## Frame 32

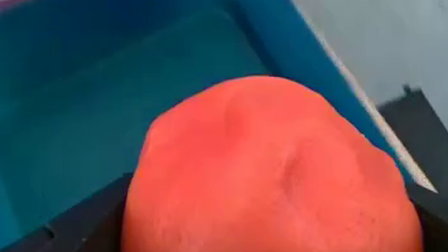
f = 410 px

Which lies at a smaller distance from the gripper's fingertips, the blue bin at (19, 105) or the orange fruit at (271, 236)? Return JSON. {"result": "orange fruit"}
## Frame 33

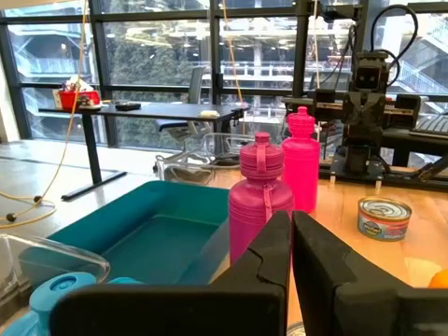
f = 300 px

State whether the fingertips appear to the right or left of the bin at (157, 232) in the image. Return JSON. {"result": "right"}
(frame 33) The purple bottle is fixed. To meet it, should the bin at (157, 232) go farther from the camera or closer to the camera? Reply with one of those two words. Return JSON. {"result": "closer"}
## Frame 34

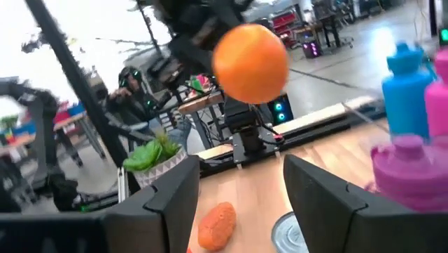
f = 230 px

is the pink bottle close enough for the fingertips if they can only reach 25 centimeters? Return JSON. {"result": true}
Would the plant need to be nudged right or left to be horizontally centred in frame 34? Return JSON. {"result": "right"}
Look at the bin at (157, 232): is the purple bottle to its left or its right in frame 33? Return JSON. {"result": "right"}
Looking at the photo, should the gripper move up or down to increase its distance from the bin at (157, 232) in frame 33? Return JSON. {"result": "up"}
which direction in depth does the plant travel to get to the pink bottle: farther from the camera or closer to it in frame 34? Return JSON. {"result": "closer"}
